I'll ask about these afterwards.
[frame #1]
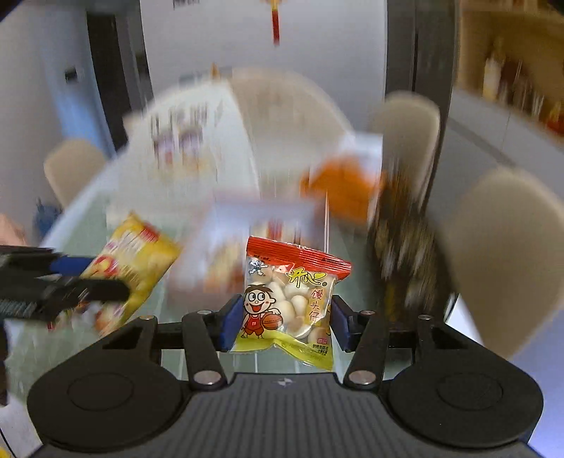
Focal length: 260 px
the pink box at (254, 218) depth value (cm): 46.2
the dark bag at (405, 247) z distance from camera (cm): 26.8
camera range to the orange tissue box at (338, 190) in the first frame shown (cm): 43.8
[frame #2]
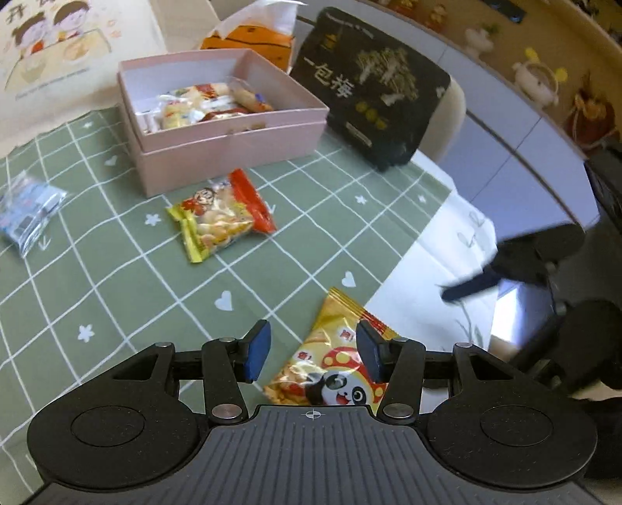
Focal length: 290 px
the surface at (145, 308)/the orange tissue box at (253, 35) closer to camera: surface at (145, 308)
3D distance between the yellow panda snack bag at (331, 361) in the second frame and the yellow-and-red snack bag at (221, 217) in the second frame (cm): 13.9
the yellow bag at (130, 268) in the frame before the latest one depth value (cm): 16.5
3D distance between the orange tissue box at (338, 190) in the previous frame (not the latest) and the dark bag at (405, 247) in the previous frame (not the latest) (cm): 19.7
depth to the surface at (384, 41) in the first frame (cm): 143.8
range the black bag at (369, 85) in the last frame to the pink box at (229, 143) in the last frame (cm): 21.1
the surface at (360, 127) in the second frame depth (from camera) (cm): 34.9
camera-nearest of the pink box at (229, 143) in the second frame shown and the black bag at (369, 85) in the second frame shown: pink box
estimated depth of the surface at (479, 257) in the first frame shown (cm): 51.6
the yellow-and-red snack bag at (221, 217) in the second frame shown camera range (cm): 22.6
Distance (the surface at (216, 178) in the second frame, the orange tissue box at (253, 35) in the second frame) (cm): 29.6
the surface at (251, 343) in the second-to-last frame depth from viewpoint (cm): 12.1
